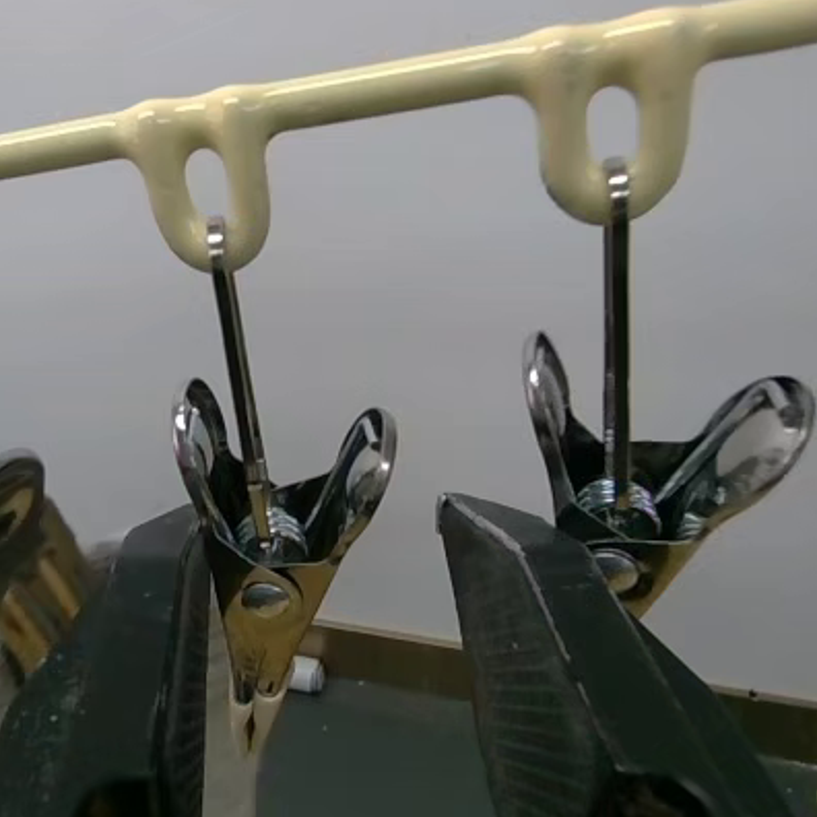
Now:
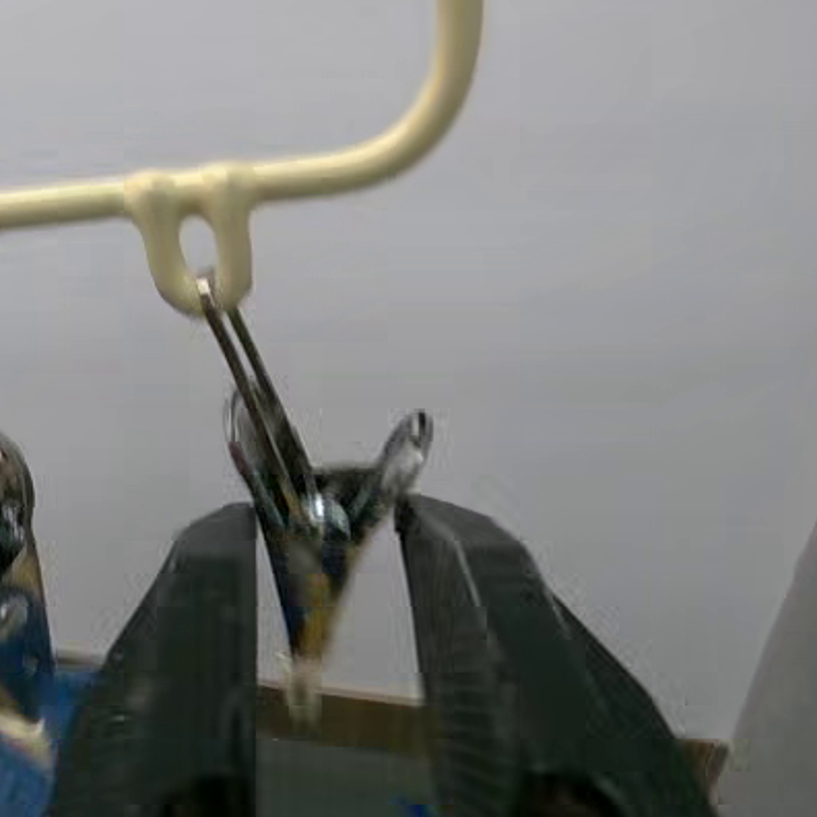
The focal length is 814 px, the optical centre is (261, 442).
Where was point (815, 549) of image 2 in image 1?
out of view
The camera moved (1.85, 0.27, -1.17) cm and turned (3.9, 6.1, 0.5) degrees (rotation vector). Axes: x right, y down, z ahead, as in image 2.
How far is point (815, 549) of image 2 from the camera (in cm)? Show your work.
In image 1: out of view, so can't triangulate
Depth ≈ 77.5 cm
